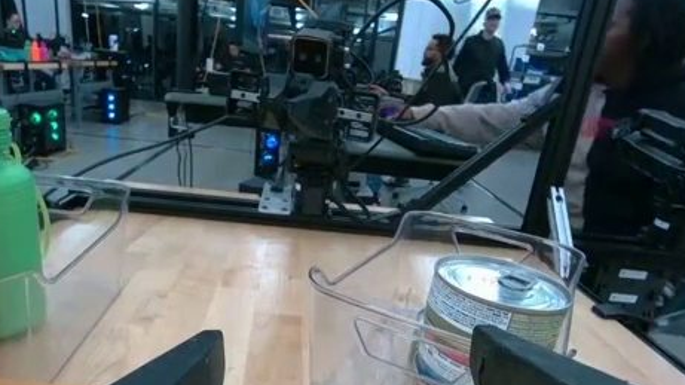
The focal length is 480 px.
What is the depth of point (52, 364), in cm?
37.2
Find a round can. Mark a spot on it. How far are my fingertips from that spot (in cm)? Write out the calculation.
Where the fingertips would meet: at (345, 343), depth ≈ 11.0 cm
Round can: at (486, 290), depth ≈ 29.9 cm
Ahead = object depth − fingertip depth = 29.9 − 11.0 = 18.9 cm
Right of the fingertips ≈ 10.5 cm
Down from the fingertips ≈ 0.0 cm
Distance = √(ahead² + right² + down²) = √(18.9² + 10.5² + 0.0²) = 21.6 cm
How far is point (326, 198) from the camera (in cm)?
76.0
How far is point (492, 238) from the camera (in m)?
0.740
